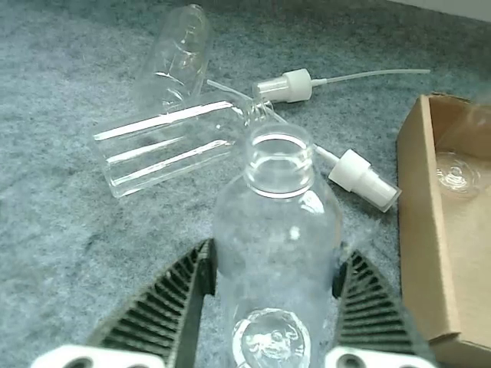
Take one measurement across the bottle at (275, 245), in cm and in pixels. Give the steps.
Physical size ~ 4.1 cm
Opposite edges: (216, 245), (339, 245)
Size in the image = 339 - 216 = 123 px
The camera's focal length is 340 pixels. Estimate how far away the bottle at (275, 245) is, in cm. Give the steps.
Distance from the camera = focal length * physical size / size in the image = 340 * 4.1 / 123 = 11.3 cm
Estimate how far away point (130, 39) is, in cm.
30.0
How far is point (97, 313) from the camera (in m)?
0.172
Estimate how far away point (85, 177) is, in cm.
21.6
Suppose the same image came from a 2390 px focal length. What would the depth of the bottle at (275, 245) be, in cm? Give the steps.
Distance from the camera = focal length * physical size / size in the image = 2390 * 4.1 / 123 = 79.7 cm
